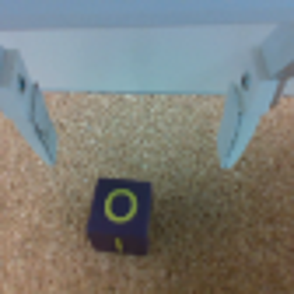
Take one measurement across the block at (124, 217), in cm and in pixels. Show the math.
Real size: about 3.4 cm
Opposite edges: (89, 217), (148, 217)
Apparent size = 148 - 89 = 59 px
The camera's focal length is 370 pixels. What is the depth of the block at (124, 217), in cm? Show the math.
Distance from the camera = focal length * real size / apparent size = 370 * 3.4 / 59 = 21.3 cm
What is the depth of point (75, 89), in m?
0.31
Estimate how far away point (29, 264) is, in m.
0.23
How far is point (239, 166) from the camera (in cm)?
26.7
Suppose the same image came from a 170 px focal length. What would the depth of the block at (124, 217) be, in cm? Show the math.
Distance from the camera = focal length * real size / apparent size = 170 * 3.4 / 59 = 9.8 cm
